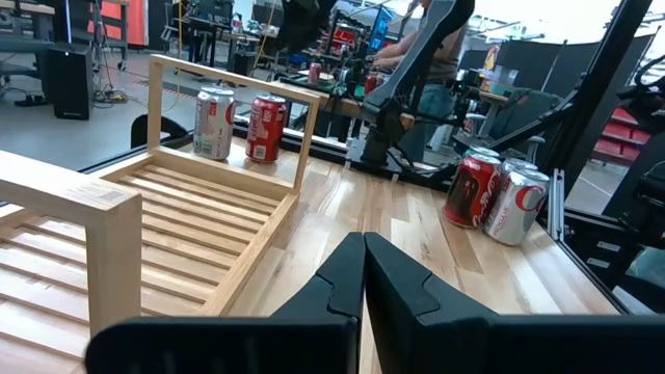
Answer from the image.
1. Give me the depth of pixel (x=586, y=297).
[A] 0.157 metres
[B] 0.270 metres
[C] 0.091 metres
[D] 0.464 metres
[D]
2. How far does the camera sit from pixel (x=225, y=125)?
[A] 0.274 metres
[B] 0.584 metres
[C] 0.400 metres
[B]
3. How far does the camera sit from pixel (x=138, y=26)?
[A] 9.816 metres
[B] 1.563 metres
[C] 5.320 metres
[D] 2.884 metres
[C]
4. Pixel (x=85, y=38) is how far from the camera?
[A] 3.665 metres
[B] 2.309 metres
[A]
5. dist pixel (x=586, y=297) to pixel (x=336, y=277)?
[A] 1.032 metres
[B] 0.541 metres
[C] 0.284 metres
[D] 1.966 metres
[B]
